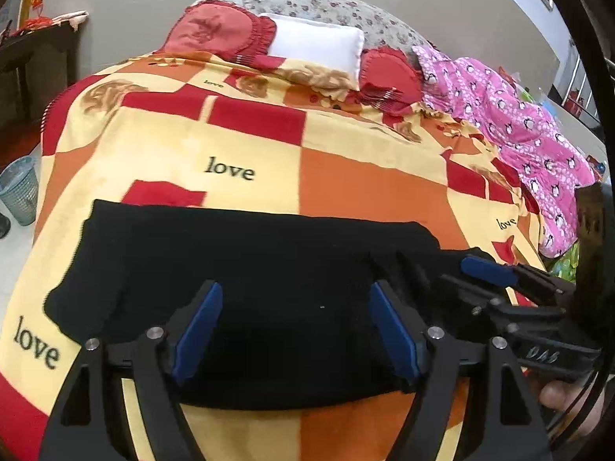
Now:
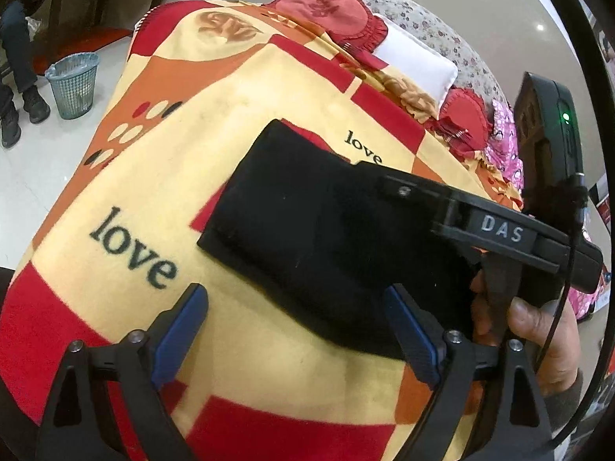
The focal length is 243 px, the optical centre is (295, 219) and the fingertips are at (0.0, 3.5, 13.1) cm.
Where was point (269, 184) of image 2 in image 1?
[83, 273]
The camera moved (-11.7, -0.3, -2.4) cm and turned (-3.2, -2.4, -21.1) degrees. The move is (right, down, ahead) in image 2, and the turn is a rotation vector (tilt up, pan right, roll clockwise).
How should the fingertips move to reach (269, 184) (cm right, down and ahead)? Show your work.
In image 1: (83, 273)
Lens distortion: too large to triangulate
Depth: about 13.6 cm
Right of the camera = (x - centre x) * depth / focal length = (269 - 295) * 13.6 / 243 = -1.5 cm
Down from the camera = (y - centre y) * depth / focal length = (184 - 219) * 13.6 / 243 = -2.0 cm
Offset = (right, down, depth) - fingertips = (-1.5, -2.0, 13.6) - (0.0, 3.5, 13.1) = (-1.5, -5.5, 0.5) cm
Is that point where the fingertips would close? no
